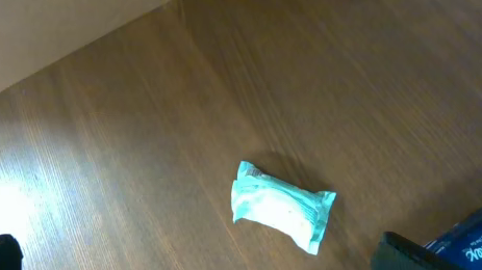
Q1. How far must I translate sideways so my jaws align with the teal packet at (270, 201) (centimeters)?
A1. Just about 7 cm right.

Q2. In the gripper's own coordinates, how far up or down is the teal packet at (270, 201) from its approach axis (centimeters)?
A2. Move 17 cm down.

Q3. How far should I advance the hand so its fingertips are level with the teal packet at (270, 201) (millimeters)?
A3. About 246 mm along the axis.

